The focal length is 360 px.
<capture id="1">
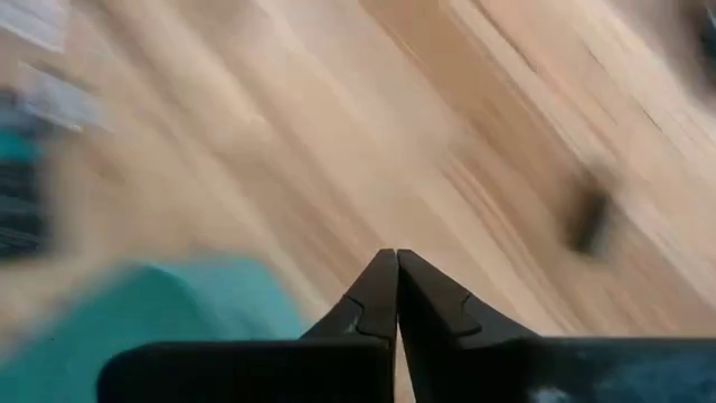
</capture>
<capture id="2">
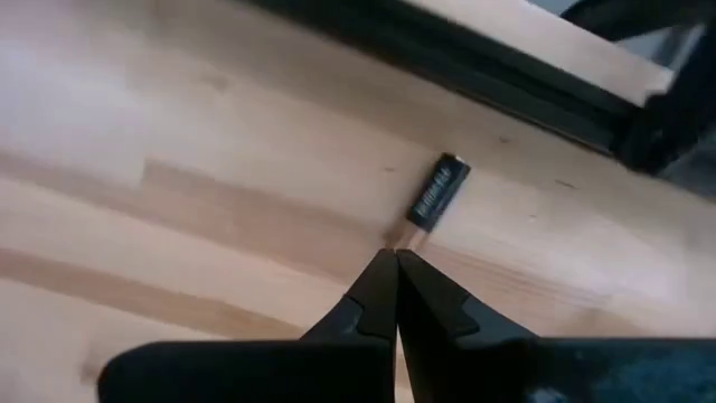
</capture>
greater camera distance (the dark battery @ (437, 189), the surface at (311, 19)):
dark battery @ (437, 189)
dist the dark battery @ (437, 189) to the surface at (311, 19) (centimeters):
9
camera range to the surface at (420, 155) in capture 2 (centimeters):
16
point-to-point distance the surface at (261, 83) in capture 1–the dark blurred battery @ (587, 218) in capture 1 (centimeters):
20
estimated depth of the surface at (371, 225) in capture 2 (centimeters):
17
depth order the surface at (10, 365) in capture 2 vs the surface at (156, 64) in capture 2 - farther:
surface at (10, 365) in capture 2
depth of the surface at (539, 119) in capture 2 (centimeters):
15
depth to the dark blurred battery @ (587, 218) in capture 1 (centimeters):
19
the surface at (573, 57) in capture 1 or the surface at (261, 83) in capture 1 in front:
surface at (573, 57) in capture 1
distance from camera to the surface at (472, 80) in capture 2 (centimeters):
15
